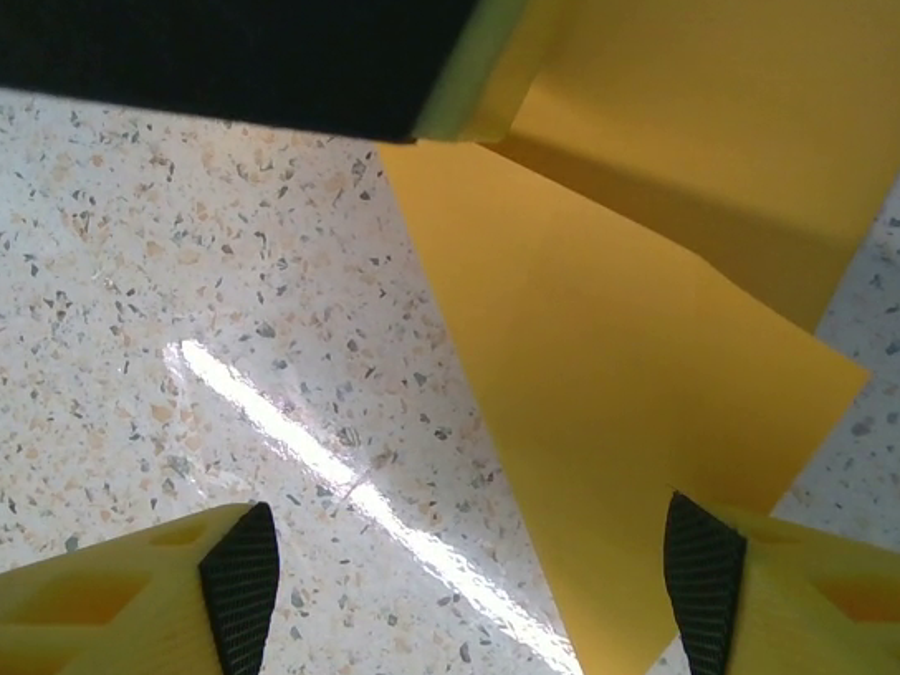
fingertips to the paper at (642, 356), forward component along the gripper's pointing direction only, in cm? Number only.
=> 4.2
The paper at (642, 356) — left of the gripper or not? Reply YES or NO.
=> NO.
In the picture from the camera on the wrist, what's the up/down difference between the paper at (642, 356) and the gripper's direction line, in cm? Number only. Count up as positive.
=> +0.5
